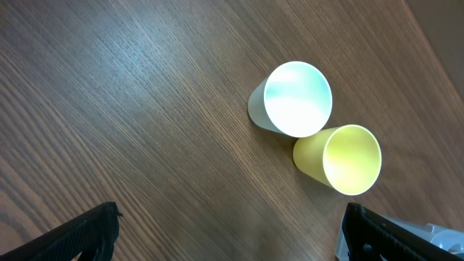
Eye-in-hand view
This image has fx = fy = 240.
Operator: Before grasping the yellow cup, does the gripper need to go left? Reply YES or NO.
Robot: NO
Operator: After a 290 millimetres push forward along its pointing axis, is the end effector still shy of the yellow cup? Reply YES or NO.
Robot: NO
